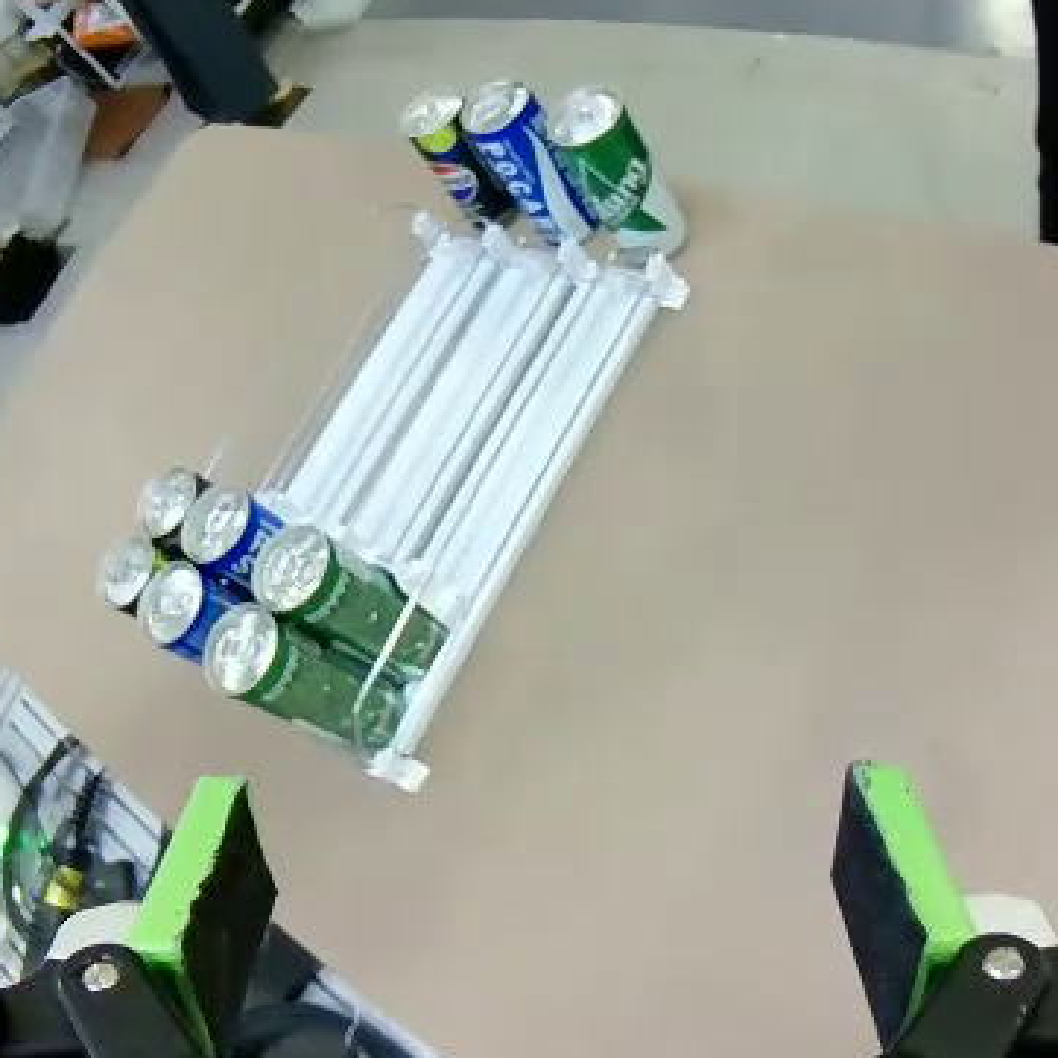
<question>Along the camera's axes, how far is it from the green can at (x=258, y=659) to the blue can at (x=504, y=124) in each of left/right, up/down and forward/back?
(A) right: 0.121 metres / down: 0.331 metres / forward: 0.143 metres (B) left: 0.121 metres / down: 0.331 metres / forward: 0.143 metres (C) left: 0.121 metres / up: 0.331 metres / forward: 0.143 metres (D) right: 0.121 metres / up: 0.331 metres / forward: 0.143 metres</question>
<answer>(D) right: 0.121 metres / up: 0.331 metres / forward: 0.143 metres</answer>
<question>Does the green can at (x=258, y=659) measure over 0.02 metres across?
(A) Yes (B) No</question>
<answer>(A) Yes</answer>
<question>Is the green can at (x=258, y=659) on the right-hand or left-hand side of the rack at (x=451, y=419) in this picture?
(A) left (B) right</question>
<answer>(A) left</answer>
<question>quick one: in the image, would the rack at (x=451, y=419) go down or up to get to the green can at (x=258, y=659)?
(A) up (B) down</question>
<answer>(B) down</answer>
